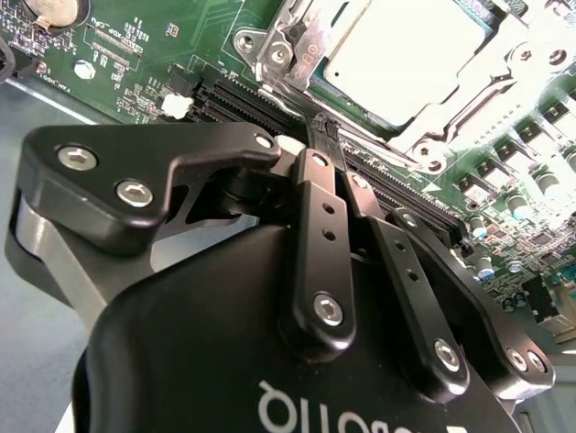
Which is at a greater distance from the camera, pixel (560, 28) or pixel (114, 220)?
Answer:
Pixel (560, 28)
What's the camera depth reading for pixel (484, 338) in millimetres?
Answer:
95 mm
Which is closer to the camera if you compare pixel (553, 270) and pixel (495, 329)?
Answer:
Pixel (495, 329)
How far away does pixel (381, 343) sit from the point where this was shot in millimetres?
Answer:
79 mm
